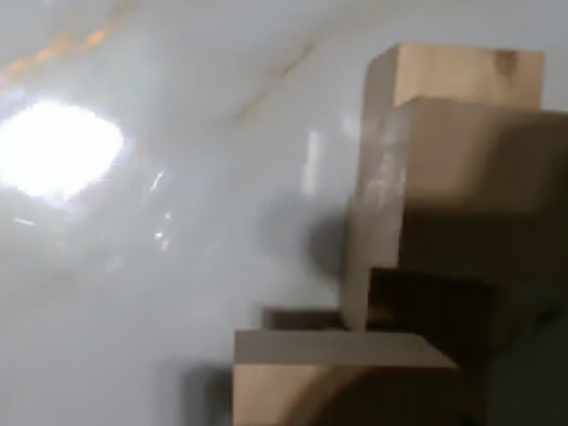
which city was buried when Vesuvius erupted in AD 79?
Pompeii was buried, along with nearby towns such as Herculaneum.
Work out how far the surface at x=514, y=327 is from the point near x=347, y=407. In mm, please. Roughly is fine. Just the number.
200
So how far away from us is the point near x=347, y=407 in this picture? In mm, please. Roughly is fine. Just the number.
174
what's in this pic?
A blurry close-up of plain wooden blocks on a glossy, pale marble-look surface with a bright light reflection on the left.
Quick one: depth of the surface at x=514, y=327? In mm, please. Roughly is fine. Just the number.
358
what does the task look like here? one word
Stacking
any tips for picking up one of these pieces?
Grip it gently on two opposite flat sides and lift slowly so its neighbours don't get knocked.
